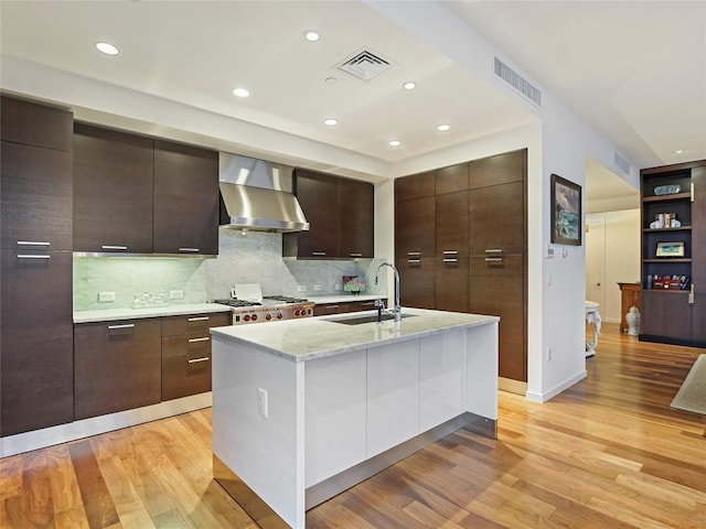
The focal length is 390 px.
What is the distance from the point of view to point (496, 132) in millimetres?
3951

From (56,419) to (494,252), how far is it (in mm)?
3941

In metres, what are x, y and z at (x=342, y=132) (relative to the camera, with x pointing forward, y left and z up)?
(4.01, 0.11, 1.34)

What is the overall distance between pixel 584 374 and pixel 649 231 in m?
3.79

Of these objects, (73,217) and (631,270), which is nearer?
(73,217)

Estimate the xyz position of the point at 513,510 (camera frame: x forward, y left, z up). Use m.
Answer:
(2.04, -0.83, -1.28)

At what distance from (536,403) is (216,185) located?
12.0ft

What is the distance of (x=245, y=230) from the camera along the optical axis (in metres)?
4.39

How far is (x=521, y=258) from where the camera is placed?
380cm

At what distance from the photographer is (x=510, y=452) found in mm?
2678

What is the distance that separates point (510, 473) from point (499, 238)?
2267 mm

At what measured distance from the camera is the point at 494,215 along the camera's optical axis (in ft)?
13.2

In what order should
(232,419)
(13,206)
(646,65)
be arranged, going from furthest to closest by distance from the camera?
1. (646,65)
2. (13,206)
3. (232,419)

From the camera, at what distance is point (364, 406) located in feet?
7.49

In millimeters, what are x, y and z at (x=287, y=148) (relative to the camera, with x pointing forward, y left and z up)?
(4094, 683, 1211)

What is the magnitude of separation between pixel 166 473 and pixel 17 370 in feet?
4.13

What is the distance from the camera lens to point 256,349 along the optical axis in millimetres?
1942

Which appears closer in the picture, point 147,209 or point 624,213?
point 147,209

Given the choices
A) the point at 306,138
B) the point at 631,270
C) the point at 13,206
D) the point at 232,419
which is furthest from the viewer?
the point at 631,270

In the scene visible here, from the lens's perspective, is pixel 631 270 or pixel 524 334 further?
pixel 631 270

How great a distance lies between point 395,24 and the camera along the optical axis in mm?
2195

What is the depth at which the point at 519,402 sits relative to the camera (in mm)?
3656

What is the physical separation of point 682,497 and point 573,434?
819mm
